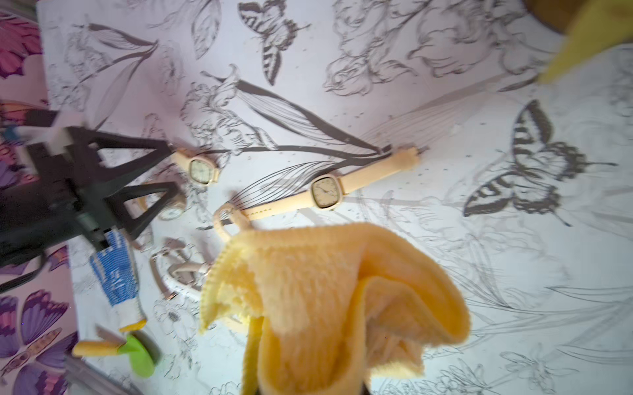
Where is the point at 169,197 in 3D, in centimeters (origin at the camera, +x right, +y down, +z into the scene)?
(-18.5, 0.5, 29.1)

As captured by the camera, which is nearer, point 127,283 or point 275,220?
point 275,220

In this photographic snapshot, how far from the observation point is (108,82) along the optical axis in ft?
1.191

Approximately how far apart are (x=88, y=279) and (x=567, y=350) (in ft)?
2.339

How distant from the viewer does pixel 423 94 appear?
0.191 meters

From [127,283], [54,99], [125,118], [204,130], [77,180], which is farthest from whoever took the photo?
[54,99]

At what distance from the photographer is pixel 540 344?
17.7 cm

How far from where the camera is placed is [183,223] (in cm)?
32.6

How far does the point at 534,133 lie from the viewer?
0.544 feet

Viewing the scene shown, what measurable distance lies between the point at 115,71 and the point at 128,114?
0.067m

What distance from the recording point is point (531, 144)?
167 millimetres

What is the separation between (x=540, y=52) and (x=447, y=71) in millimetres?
58

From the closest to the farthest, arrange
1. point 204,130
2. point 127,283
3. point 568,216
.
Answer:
point 568,216
point 204,130
point 127,283

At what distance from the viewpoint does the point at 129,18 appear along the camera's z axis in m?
0.328

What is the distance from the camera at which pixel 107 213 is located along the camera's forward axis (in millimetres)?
211

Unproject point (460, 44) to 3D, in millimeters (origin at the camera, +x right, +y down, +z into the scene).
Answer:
(120, -111, 178)

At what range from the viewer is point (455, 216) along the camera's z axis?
191 mm

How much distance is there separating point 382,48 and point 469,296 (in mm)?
219

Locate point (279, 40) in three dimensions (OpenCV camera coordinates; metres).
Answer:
(-0.034, -0.153, 0.238)

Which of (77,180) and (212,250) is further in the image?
(212,250)

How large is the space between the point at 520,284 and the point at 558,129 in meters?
0.113

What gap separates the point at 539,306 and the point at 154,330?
51.6 cm
